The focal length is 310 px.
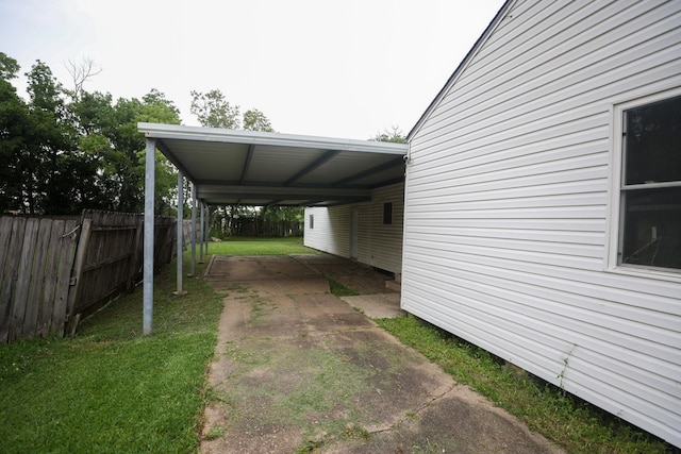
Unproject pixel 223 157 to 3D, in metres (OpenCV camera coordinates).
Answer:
(-2.34, -1.39, 6.27)

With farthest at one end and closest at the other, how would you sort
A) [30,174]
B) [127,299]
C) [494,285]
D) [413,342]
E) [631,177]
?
[30,174], [127,299], [413,342], [494,285], [631,177]

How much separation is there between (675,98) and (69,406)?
5123 millimetres

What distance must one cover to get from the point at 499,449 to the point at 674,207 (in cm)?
210

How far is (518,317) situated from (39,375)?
4845 mm

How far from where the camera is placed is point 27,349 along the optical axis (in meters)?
3.65

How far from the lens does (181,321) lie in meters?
5.00

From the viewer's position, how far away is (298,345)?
4.17 metres

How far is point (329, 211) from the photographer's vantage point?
56.4ft

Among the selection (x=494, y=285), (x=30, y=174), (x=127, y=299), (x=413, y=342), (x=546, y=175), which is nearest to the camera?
(x=546, y=175)

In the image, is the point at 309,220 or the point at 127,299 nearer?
the point at 127,299

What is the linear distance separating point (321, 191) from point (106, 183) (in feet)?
44.9

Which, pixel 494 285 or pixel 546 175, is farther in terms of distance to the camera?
pixel 494 285

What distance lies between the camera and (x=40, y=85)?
16.2 meters

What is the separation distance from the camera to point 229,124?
86.3 feet

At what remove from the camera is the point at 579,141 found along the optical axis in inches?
106

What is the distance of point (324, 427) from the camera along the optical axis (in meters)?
2.43

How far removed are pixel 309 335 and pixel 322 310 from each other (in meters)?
1.33

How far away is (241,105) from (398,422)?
93.1 feet

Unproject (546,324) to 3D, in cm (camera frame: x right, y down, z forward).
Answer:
(194, 92, 294)

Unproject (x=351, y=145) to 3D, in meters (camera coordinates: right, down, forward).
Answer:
(0.18, -1.34, 5.10)

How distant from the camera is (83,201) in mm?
16516

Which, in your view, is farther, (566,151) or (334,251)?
(334,251)
